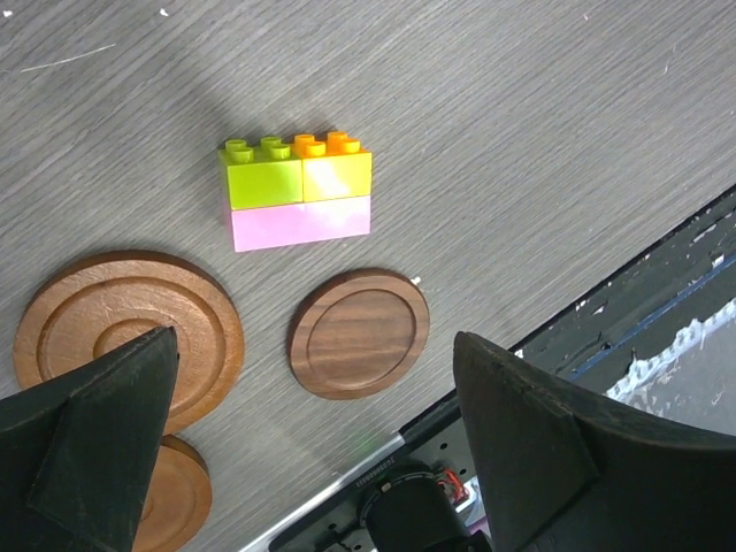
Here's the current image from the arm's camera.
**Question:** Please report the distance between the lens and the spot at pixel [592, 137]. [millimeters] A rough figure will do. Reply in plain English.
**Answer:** About 305 mm.

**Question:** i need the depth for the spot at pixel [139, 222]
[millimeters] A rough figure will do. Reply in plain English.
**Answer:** About 223 mm from the camera.

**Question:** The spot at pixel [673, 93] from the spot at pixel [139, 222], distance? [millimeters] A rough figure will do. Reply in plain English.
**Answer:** Approximately 315 mm.

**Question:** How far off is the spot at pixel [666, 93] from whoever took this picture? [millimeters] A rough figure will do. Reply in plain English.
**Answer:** Roughly 313 mm.

